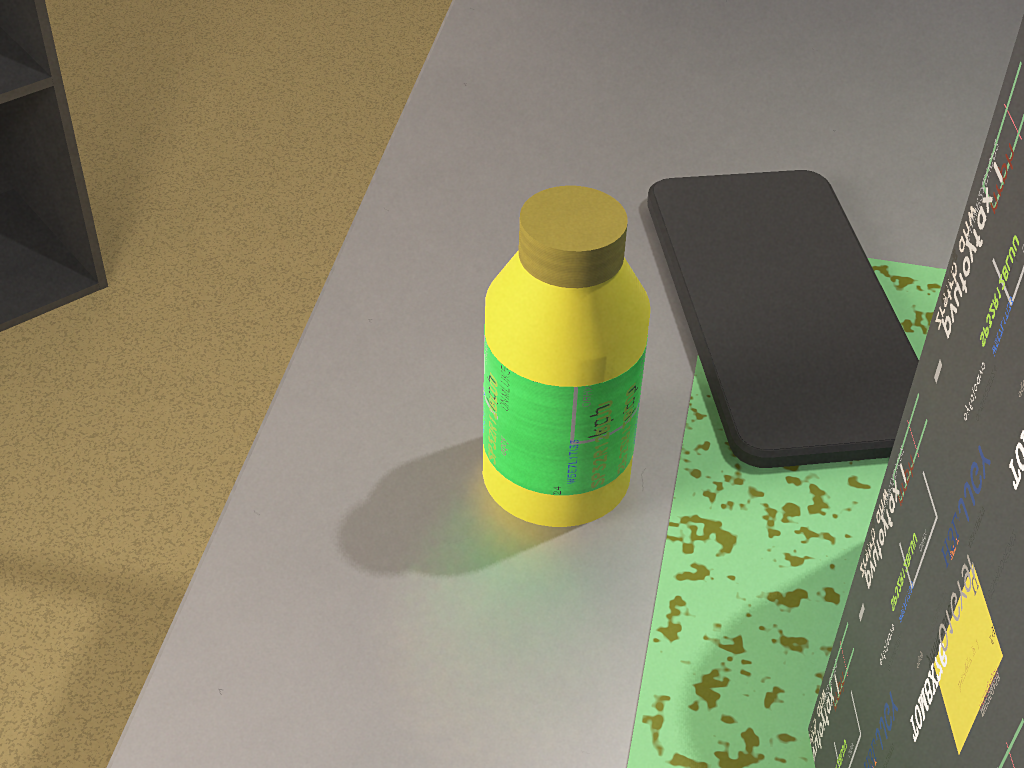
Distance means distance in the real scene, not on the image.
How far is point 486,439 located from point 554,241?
0.083 m

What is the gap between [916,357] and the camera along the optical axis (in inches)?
19.73

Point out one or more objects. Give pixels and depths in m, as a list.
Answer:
- phone (785,316): 0.514 m

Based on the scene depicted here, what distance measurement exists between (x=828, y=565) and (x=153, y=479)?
1.323 m

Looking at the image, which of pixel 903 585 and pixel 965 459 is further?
pixel 903 585

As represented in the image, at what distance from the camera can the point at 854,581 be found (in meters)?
0.352

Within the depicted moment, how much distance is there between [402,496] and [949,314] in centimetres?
22.0

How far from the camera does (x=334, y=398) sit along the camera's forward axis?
0.491m

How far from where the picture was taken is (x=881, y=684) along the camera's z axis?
0.328 m

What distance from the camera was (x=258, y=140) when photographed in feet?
7.083

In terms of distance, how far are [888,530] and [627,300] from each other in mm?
113

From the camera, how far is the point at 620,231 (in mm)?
394

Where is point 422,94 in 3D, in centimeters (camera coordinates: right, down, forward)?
(-3.9, -12.7, 62.9)

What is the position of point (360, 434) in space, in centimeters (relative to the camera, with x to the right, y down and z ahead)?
(-5.1, 1.7, 47.9)

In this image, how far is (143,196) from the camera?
6.729ft

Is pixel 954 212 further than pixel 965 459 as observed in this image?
Yes

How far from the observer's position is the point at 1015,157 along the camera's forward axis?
249mm

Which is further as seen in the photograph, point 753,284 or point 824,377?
point 753,284
